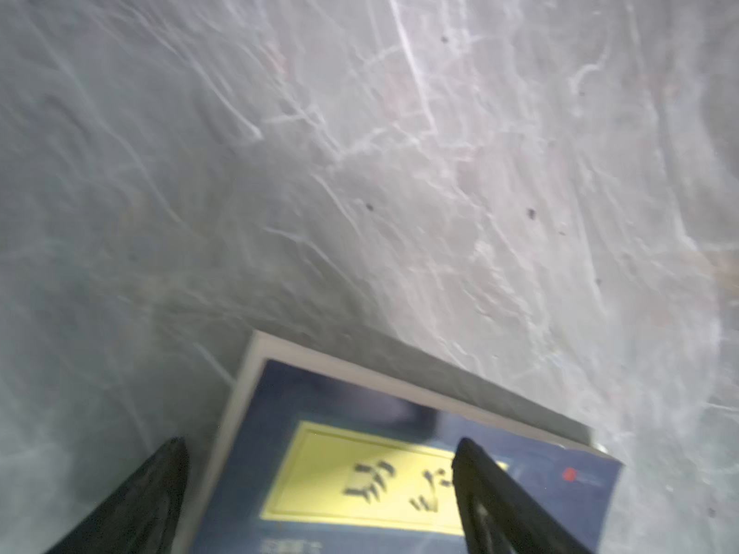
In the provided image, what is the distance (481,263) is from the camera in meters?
0.141

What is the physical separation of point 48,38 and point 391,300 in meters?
0.126

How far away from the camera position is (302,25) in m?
0.103

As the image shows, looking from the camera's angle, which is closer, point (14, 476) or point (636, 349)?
point (14, 476)

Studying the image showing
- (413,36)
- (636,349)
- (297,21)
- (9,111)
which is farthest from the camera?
(636,349)

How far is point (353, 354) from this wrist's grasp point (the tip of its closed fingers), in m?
0.035

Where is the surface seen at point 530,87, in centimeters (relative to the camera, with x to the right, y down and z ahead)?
(6.9, -7.8, 15.0)

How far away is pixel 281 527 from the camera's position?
8.7 centimetres

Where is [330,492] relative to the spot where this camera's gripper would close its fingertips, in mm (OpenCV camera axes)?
(3, 9, 0)

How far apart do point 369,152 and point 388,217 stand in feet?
0.076

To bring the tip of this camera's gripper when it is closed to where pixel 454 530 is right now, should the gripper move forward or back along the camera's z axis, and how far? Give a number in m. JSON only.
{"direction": "forward", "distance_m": 0.030}

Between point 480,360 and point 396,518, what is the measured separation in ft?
0.220

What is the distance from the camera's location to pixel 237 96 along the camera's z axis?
0.094m

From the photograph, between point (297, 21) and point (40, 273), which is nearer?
point (40, 273)

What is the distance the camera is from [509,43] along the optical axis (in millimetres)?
144

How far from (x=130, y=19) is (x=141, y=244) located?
0.061 metres

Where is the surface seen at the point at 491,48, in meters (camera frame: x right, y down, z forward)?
(0.049, -0.089, 0.139)

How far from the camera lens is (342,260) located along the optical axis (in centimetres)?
11.2

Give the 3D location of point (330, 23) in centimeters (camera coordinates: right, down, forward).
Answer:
(-1.4, -8.2, 10.7)

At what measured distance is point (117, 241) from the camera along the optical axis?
79mm

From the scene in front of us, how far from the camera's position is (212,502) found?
0.076 meters

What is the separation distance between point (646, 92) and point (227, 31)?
20.8 centimetres

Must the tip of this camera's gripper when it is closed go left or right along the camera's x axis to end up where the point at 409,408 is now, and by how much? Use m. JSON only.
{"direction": "right", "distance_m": 0.027}

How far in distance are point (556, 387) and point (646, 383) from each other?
0.068 meters

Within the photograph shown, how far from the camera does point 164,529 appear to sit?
73 millimetres

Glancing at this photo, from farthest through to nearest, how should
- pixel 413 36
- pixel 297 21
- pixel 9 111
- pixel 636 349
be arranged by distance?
pixel 636 349, pixel 413 36, pixel 297 21, pixel 9 111

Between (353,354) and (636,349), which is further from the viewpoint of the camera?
(636,349)
